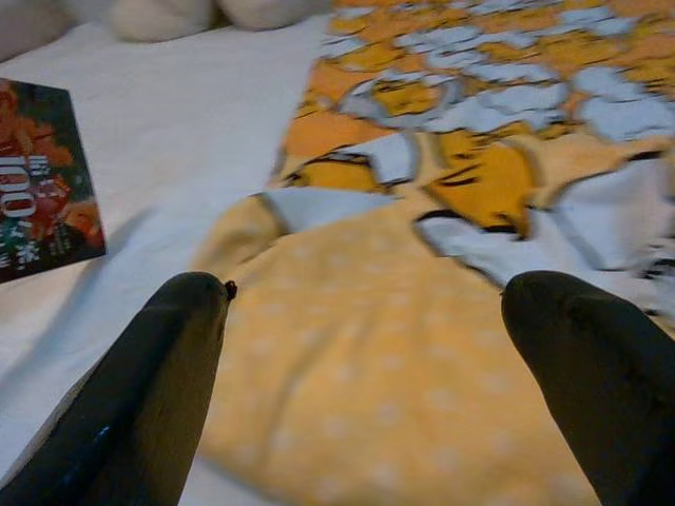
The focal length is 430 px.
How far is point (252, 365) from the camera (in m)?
0.22
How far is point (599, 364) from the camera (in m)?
0.07
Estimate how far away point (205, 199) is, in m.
0.44
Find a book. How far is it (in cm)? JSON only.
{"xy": [42, 185], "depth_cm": 32.5}
